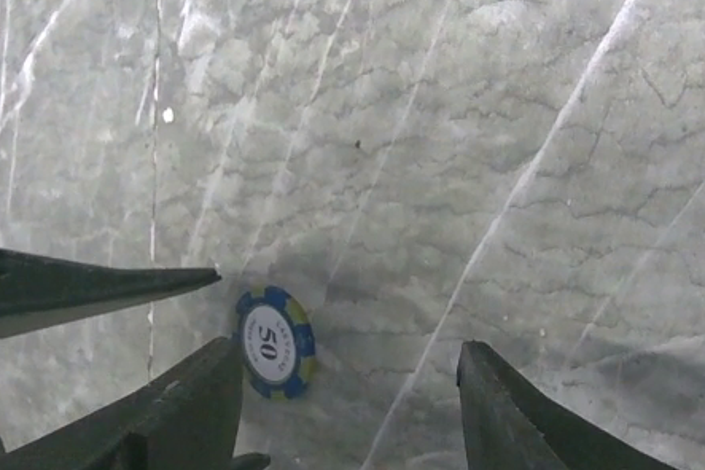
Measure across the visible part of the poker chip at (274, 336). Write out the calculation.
Real span ≈ 3.9 cm
Endpoints: (261, 289), (292, 397)
Span in pixels = √((292 - 261)² + (397 - 289)²) = 112 px
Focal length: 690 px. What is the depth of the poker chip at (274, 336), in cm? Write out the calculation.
Depth = focal length · real span / span in pixels = 690 · 3.9 / 112 = 24.0 cm
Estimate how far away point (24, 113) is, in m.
0.342
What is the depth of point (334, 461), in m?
0.226
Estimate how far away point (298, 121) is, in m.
0.216
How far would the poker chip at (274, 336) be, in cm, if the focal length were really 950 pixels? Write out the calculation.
Depth = focal length · real span / span in pixels = 950 · 3.9 / 112 = 33.1 cm
